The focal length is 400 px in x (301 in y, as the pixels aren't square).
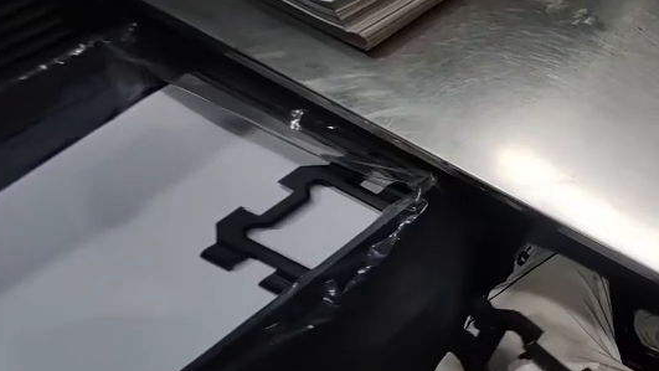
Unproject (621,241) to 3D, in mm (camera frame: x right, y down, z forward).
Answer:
(170, 46, 251)

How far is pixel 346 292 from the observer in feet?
1.457

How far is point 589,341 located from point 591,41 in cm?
40.8

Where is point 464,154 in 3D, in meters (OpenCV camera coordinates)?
(0.078, -0.036, 0.332)

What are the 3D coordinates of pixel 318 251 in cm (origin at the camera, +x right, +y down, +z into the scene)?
(-2.0, 9.0, 53.1)

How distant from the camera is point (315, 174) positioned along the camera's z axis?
0.581m

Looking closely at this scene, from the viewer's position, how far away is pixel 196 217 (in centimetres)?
62.2

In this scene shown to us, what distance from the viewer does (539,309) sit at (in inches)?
17.27

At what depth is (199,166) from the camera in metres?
0.646

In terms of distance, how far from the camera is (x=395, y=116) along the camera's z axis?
36.4 centimetres

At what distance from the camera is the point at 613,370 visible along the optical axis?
356mm

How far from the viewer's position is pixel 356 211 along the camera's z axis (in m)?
0.542

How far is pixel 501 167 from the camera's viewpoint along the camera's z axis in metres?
0.316
